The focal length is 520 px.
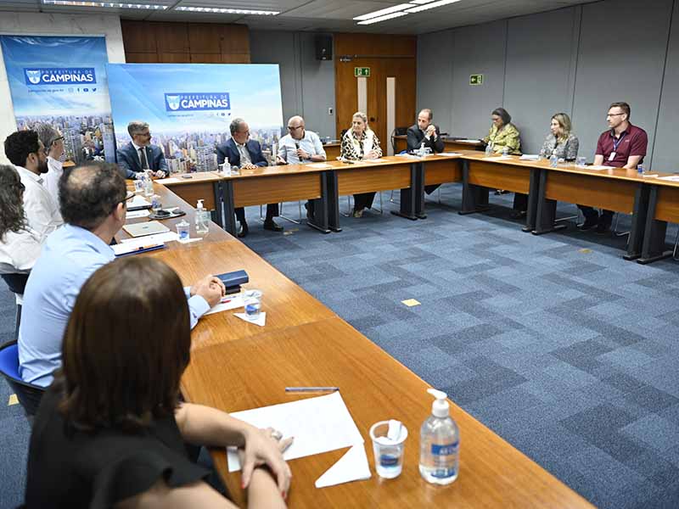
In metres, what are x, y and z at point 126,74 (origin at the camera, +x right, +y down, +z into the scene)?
(-2.99, -2.53, 7.28)

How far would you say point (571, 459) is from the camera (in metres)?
2.21

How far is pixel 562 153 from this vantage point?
20.5 ft

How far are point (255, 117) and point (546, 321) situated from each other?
6.09m

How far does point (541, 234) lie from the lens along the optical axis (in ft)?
18.8

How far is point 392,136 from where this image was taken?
1024cm

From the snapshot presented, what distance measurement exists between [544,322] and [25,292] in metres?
3.06

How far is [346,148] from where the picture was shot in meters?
6.68

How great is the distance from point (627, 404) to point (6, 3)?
751 cm

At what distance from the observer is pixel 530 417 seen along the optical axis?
98.2 inches

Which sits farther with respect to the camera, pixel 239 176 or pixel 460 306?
pixel 239 176

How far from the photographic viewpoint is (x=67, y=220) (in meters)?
1.82

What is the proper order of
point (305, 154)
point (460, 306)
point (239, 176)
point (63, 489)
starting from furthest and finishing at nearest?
point (305, 154) > point (239, 176) > point (460, 306) > point (63, 489)

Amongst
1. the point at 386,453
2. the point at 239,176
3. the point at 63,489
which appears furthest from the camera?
the point at 239,176

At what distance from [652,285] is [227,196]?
12.9ft

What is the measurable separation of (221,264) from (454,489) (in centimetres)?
182

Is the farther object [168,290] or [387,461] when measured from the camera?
[387,461]

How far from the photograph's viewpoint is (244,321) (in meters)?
1.97

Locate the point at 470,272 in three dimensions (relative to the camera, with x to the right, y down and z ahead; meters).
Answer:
(1.14, 0.16, 4.52)

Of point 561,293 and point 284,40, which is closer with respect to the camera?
point 561,293

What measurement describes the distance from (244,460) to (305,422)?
21cm

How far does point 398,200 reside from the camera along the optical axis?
7.67m

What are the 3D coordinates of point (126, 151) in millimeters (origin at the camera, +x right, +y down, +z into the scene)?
(-2273, -1103, 5547)
